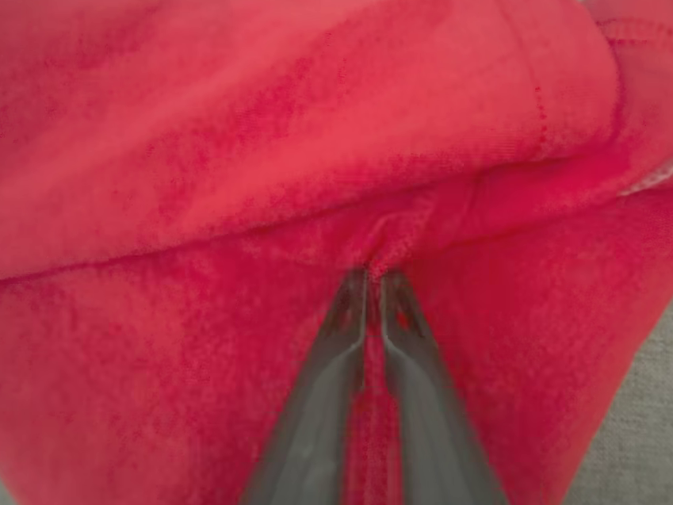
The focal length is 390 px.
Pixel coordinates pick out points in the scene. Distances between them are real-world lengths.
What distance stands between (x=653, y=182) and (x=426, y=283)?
63 mm

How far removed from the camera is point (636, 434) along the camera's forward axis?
0.268 ft

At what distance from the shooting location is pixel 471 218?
9.8cm

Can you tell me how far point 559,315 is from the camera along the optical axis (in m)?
0.091

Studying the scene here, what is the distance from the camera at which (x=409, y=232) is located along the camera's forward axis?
0.315ft

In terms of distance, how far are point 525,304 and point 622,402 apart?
0.034 meters

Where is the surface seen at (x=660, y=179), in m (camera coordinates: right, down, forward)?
(0.081, -0.019, 0.086)

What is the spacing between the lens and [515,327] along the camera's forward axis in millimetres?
92

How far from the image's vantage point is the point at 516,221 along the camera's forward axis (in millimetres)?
96

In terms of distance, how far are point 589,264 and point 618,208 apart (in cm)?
1.8

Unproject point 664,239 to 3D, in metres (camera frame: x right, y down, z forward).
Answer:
(0.086, -0.004, 0.089)

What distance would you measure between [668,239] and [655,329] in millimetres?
24

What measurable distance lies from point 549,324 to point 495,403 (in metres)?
0.024

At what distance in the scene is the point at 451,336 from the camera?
0.094 m

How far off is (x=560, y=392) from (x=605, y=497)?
2.7cm

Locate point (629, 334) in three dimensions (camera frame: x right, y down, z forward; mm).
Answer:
(74, 21, 87)

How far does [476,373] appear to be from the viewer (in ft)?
0.297

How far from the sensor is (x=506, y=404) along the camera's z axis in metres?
0.088
